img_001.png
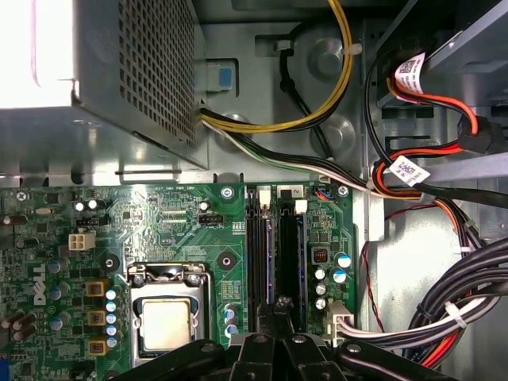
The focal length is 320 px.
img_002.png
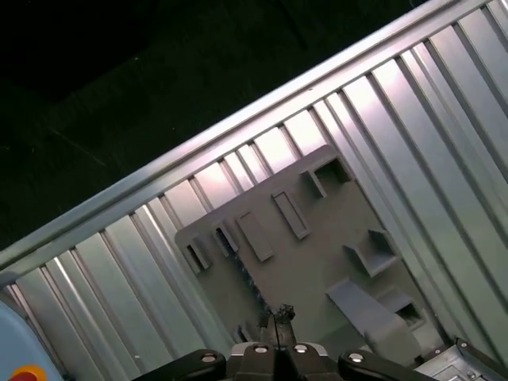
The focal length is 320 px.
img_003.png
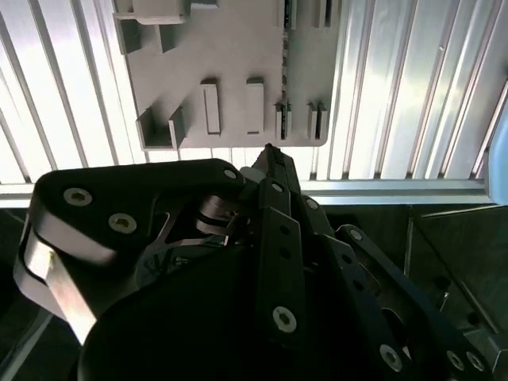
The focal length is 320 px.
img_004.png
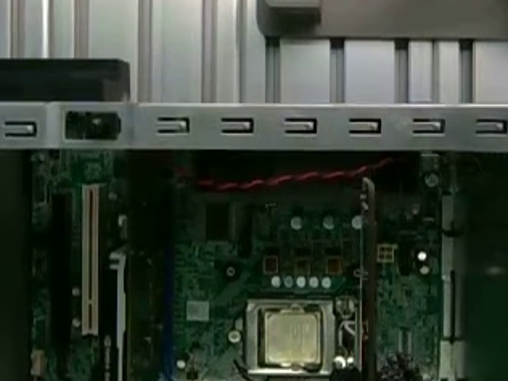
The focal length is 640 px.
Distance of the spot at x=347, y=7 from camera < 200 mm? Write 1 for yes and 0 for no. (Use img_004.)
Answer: 0
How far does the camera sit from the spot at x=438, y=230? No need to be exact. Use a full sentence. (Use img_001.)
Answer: The depth of the spot at x=438, y=230 is 211 mm.
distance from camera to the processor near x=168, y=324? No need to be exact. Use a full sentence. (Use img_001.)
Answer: From where the picture was taken, the processor near x=168, y=324 is about 193 mm away.
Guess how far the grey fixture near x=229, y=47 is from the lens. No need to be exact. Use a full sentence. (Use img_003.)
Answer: In camera coordinates, the grey fixture near x=229, y=47 has a depth of 308 mm.
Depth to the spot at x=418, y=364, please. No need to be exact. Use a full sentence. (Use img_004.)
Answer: Looking through the camera, the spot at x=418, y=364 is about 378 mm away.
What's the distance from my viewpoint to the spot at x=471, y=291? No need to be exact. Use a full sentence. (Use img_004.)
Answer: From the lens, the spot at x=471, y=291 is about 334 mm away.
